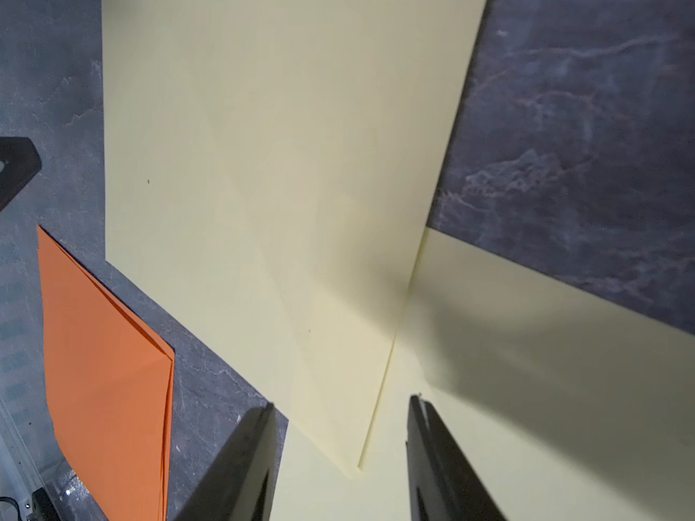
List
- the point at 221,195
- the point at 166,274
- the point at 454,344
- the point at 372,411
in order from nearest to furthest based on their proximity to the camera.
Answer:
the point at 454,344
the point at 372,411
the point at 221,195
the point at 166,274

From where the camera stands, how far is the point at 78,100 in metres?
0.20

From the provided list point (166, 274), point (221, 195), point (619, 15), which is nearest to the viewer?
point (619, 15)

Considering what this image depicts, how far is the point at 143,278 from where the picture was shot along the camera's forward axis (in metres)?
0.20

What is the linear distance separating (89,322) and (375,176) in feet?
0.81

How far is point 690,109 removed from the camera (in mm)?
69

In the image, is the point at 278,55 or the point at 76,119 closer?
the point at 278,55

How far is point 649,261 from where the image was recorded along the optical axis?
0.08 metres

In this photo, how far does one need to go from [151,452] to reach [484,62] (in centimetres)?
26.9

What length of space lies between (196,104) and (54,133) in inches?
6.33

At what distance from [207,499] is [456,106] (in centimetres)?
9.9

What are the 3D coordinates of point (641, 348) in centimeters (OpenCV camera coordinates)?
(6.4, 1.8, 8.2)

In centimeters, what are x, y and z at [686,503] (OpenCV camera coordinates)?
(7.4, 4.9, 8.5)

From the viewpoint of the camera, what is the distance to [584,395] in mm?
91

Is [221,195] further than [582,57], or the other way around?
[221,195]

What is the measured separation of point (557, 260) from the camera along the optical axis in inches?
3.43

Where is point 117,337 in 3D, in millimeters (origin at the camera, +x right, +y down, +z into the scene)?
(-148, 45, 229)

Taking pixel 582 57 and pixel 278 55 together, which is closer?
pixel 582 57

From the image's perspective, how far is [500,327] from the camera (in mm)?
98

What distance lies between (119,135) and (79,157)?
5.6cm

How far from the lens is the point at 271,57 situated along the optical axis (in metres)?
0.12

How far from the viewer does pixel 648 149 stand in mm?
74

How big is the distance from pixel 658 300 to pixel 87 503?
444mm
